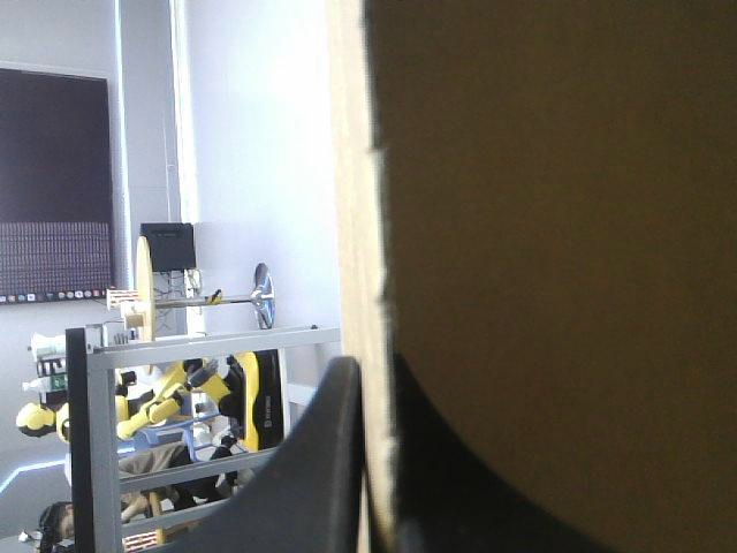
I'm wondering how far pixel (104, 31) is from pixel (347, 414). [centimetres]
Roughly 481.6 cm.

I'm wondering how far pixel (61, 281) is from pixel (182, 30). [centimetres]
Roughly 209.6 cm.

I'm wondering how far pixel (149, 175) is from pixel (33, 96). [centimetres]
Roughly 89.6 cm.

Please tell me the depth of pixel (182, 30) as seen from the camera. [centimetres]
Roughly 445.2 cm.

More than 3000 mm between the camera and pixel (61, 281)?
Yes.

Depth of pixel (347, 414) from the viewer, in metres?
Roughly 0.091 m.

